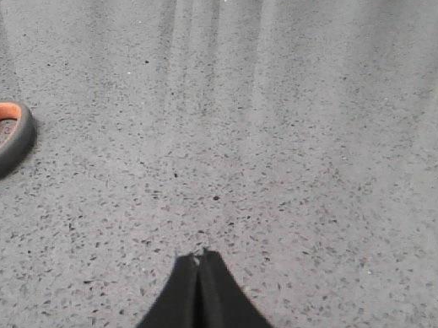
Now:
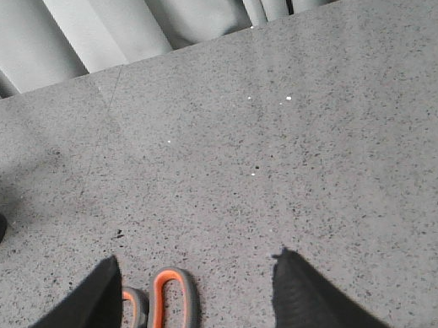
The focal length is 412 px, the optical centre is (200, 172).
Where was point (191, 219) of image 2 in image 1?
[56, 82]
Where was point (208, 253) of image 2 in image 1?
[64, 107]
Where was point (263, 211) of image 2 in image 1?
[140, 89]
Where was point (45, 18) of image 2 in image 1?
out of view
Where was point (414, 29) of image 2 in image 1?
[320, 15]
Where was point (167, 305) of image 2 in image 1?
out of view
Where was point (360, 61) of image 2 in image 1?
[269, 21]
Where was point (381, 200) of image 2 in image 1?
[260, 100]
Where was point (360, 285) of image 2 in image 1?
[220, 148]
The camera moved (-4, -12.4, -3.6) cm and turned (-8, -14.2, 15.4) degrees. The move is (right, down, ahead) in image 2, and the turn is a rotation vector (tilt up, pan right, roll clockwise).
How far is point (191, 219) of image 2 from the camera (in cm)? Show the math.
In image 1: (56, 82)
Lens distortion: small
With the camera's turn undone = (56, 82) rotated by (8, 14.2, -15.4) degrees = (134, 55)
Disparity in y = 55 − 219 = -164 px
Pixels from centre = 55 − 172 = -117 px
Depth = (focal length × move down − pixels from centre × move ahead) ÷ disparity = (412 × (-12.4) − (-117) × (-3.6)) ÷ (-164) = (-5108.8 − 421.2) ÷ (-164) = -5530 ÷ (-164) = 33.7 cm
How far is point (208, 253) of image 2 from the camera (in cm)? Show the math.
In image 1: (64, 107)
Lens distortion: small
With the camera's turn undone = (64, 107) rotated by (8, 14.2, -15.4) degrees = (148, 76)
Disparity in y = 76 − 253 = -177 px
Pixels from centre = 76 − 172 = -96 px
Depth = (focal length × move down − pixels from centre × move ahead) ÷ disparity = (412 × (-12.4) − (-96) × (-3.6)) ÷ (-177) = (-5108.8 − 345.6) ÷ (-177) = -5454.4 ÷ (-177) = 30.8 cm
